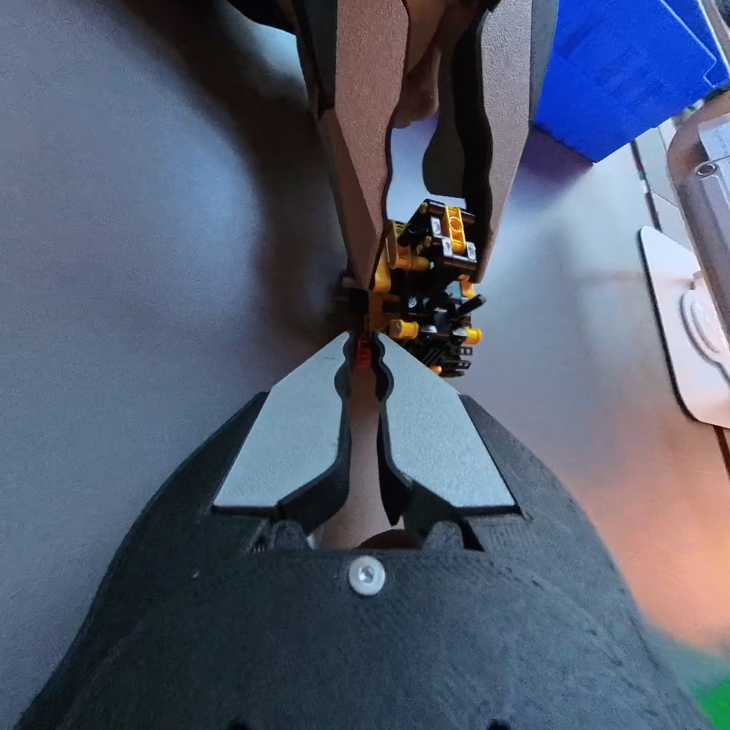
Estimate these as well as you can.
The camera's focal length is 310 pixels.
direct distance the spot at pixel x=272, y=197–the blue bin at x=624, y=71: 32cm.
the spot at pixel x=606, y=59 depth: 25cm.
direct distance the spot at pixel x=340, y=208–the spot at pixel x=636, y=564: 29cm.
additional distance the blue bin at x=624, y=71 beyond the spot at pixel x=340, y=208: 14cm.
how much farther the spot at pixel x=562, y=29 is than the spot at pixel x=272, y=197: 7cm.
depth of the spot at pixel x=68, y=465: 11cm.
